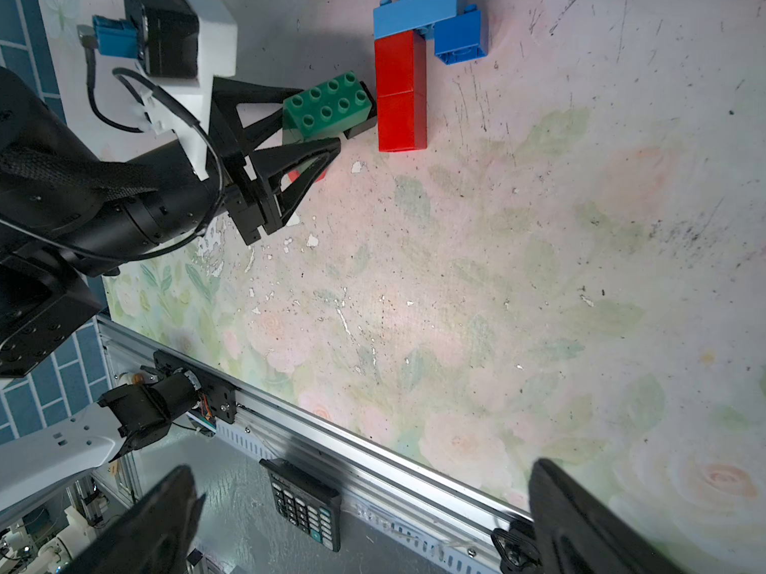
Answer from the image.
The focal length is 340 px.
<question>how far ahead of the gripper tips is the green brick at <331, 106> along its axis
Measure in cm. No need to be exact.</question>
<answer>24 centimeters</answer>
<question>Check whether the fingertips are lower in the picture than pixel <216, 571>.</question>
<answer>no</answer>
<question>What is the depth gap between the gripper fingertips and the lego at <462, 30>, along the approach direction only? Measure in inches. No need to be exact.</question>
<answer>9 inches</answer>
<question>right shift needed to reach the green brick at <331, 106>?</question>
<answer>no</answer>
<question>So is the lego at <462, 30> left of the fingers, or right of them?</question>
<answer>right</answer>
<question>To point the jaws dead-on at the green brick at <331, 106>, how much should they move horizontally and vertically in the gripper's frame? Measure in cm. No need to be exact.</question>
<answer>left: 2 centimeters, then up: 8 centimeters</answer>
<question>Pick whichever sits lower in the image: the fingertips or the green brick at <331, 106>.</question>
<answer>the fingertips</answer>
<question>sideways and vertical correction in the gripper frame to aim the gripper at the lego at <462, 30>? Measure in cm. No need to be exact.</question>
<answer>right: 7 centimeters, then up: 13 centimeters</answer>
